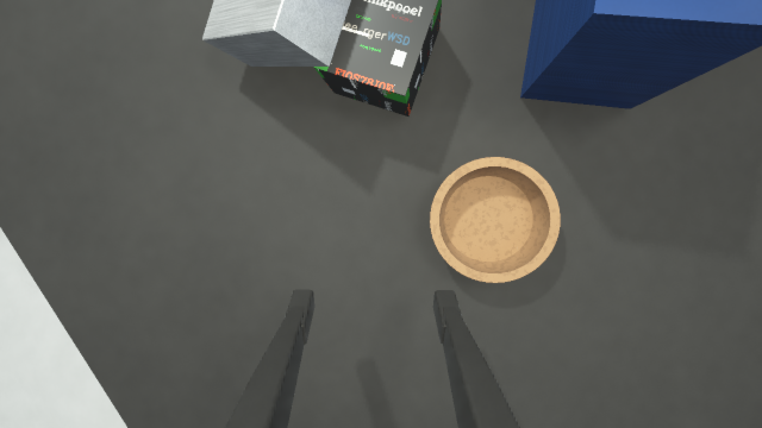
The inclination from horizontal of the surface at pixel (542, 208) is 79 degrees.
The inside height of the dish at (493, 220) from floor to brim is 0.016 metres.
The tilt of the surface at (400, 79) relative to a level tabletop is 0 degrees.
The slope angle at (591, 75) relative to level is 90 degrees.
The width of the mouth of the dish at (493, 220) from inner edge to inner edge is 0.053 metres.
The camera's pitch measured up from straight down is 7 degrees.
